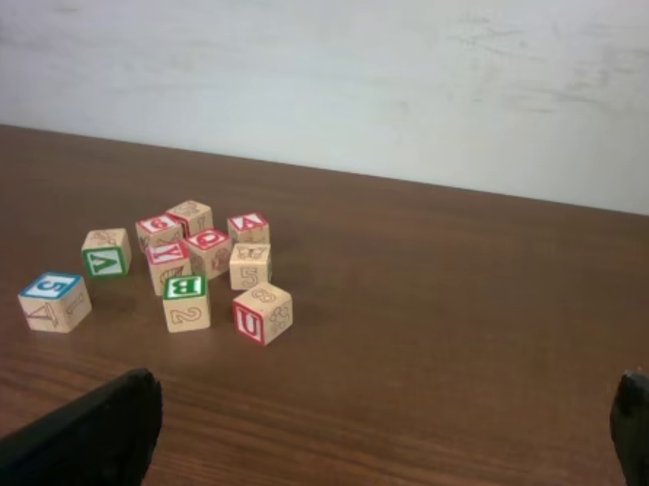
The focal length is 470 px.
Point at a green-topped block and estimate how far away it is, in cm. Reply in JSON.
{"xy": [185, 301], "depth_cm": 34.8}
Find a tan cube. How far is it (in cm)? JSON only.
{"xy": [106, 251], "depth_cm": 39.6}
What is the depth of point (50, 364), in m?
0.318
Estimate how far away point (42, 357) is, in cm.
32.4
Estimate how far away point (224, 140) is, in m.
0.675
